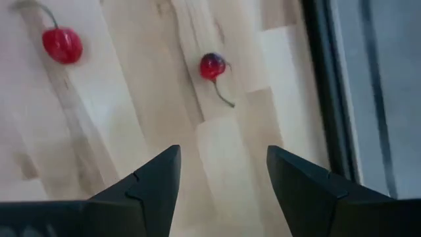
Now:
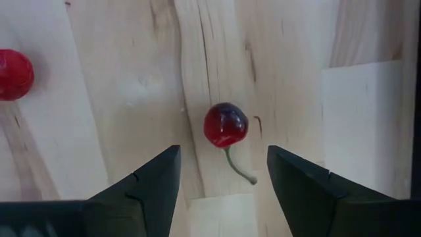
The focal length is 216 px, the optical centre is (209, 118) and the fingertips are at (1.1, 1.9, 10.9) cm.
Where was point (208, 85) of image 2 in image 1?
[197, 46]
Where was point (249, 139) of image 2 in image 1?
[225, 77]
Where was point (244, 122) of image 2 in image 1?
[223, 62]
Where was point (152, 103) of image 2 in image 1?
[162, 62]
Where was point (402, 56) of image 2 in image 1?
[296, 21]
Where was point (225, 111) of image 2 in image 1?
[211, 57]
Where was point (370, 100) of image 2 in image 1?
[287, 47]
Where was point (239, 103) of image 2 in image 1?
[217, 53]
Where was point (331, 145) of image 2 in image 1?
[271, 74]
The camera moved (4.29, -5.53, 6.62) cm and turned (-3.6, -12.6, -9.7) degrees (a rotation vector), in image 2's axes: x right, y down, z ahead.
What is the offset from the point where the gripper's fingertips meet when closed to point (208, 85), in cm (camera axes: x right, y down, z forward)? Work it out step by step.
In image 1: (197, 46)
Lens distortion: small
Without the rotation = (197, 46) rotated by (3.6, 12.6, 9.7) degrees = (259, 32)
Shift in y = 32 - 85 = -53 px
Pixels from centre = 32 - 118 = -86 px
Depth = (focal length * move down - pixels from centre * move ahead) / shift = (216 * (-5.53) - (-86) * 6.62) / (-53) = (-1194.48 - (-569.32)) / (-53) = -625.16 / (-53) = 11.8 cm
Right of the camera = (x - centre x) * depth / focal length = (208 - 209) * 11.8 / 216 = -0.1 cm
Down from the camera = (y - centre y) * depth / focal length = (85 - 118) * 11.8 / 216 = -1.8 cm
Offset = (right, down, depth) - fingertips = (-0.1, -1.8, 11.8) - (1.1, 1.9, 10.9) = (-1.2, -3.7, 0.9) cm
Would the fingertips close on that exact spot? no
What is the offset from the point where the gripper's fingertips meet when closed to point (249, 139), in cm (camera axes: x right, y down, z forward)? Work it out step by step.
In image 1: (225, 77)
Lens distortion: small
Without the rotation = (225, 77) rotated by (3.6, 12.6, 9.7) degrees = (283, 68)
Shift in y = 68 - 139 = -71 px
Pixels from centre = 68 - 118 = -50 px
Depth = (focal length * move down - pixels from centre * move ahead) / shift = (216 * (-5.53) - (-50) * 6.62) / (-71) = (-1194.48 - (-331)) / (-71) = -863.48 / (-71) = 12.2 cm
Right of the camera = (x - centre x) * depth / focal length = (249 - 209) * 12.2 / 216 = 2.3 cm
Down from the camera = (y - centre y) * depth / focal length = (139 - 118) * 12.2 / 216 = 1.2 cm
Offset = (right, down, depth) - fingertips = (2.3, 1.2, 12.2) - (1.1, 1.9, 10.9) = (1.2, -0.7, 1.3) cm
Would the fingertips close on that exact spot? maybe
